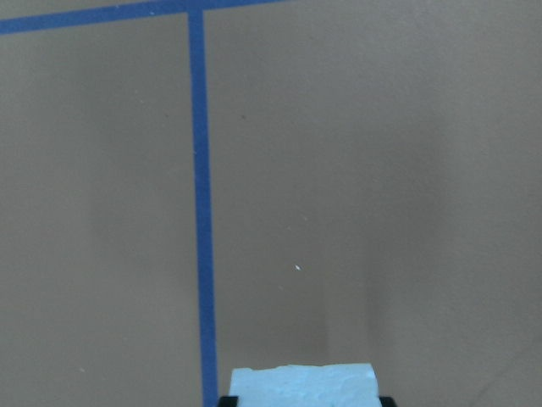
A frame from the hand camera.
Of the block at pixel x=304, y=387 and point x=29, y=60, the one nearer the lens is the block at pixel x=304, y=387.
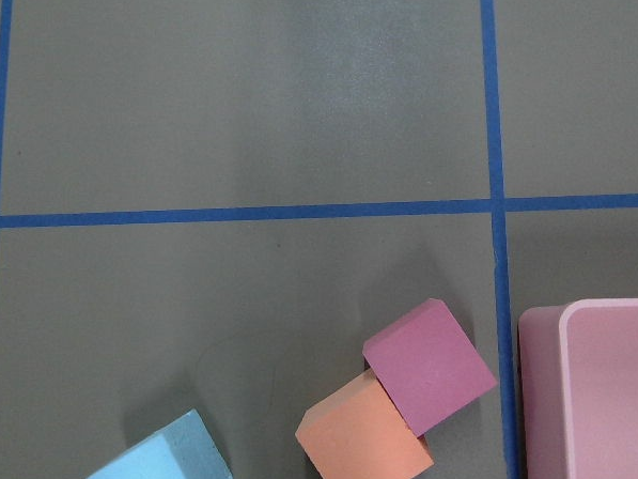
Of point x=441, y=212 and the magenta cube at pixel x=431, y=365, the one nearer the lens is the magenta cube at pixel x=431, y=365.
